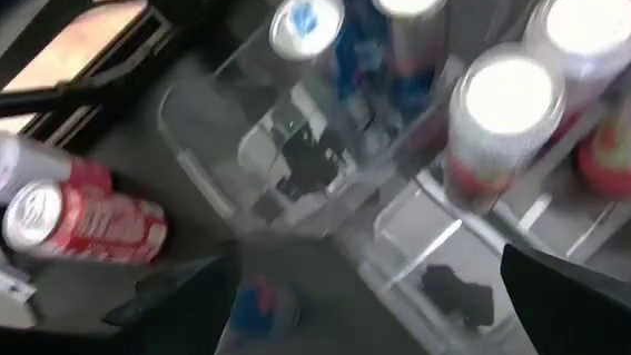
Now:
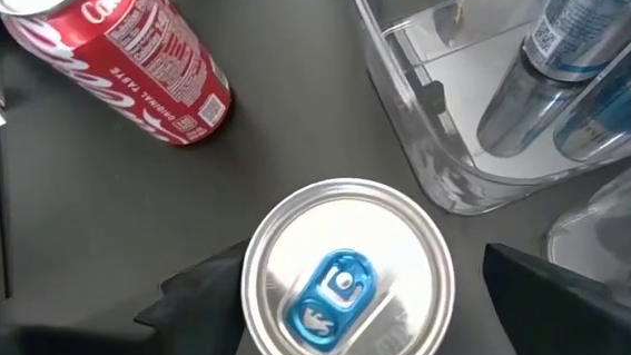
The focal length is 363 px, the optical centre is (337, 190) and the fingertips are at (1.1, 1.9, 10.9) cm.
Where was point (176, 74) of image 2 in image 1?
[123, 229]
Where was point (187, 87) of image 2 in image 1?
[134, 232]
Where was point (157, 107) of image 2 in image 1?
[121, 250]
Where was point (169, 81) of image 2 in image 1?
[121, 235]
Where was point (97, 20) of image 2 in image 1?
[70, 228]
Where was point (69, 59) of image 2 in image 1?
[64, 251]
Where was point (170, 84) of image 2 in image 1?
[122, 236]
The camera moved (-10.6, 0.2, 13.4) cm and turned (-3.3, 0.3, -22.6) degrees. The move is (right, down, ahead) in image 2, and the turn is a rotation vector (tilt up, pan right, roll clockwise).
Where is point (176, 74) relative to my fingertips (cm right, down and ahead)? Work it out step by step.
Match in image 1: (123, 229)
Lens distortion: small
With the camera's turn undone = (123, 229) rotated by (3.3, -0.3, 22.6) degrees = (126, 123)
Shift in x = 126 - 176 = -50 px
Pixels from centre = 126 - 337 = -211 px
Depth = (focal length * move right - pixels from centre * move ahead) / shift = (363 * (-10.6) - (-211) * 13.4) / (-50) = (-3847.8 - (-2827.4)) / (-50) = -1020.4 / (-50) = 20.4 cm
Right of the camera ≈ -9.2 cm
Down from the camera ≈ -6.6 cm
Offset = (right, down, depth) - fingertips = (-9.2, -6.6, 20.4) - (1.1, 1.9, 10.9) = (-10.3, -8.5, 9.5) cm
Between the fingers? no
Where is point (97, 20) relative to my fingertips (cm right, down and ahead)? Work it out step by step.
Match in image 1: (70, 228)
Lens distortion: small
With the camera's turn undone = (70, 228) rotated by (3.3, -0.3, 22.6) degrees = (76, 101)
Shift in y = 101 - 20 = 81 px
Pixels from centre = 101 - 190 = -89 px
Depth = (focal length * move down - pixels from centre * move ahead) / shift = (363 * 0.2 - (-89) * 13.4) / 81 = (72.6 - (-1192.6)) / 81 = 1265.2 / 81 = 15.6 cm
Right of the camera ≈ -10.5 cm
Down from the camera ≈ -7.4 cm
Offset = (right, down, depth) - fingertips = (-10.5, -7.4, 15.6) - (1.1, 1.9, 10.9) = (-11.6, -9.3, 4.7) cm
Between the fingers? no
